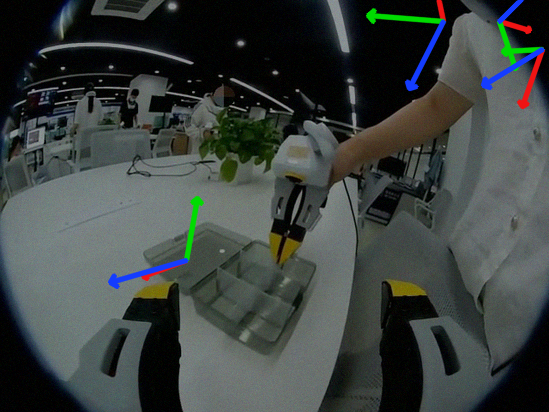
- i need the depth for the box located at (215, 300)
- 218 mm
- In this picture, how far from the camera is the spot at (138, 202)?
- 407 mm
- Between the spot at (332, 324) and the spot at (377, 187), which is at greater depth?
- The spot at (377, 187)
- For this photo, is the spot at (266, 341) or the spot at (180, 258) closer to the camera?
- The spot at (266, 341)
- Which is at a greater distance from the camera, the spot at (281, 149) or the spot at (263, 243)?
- The spot at (263, 243)
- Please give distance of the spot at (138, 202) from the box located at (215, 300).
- 393 mm
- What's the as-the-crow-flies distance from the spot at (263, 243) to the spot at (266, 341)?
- 181 mm
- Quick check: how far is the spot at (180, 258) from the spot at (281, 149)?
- 222 mm
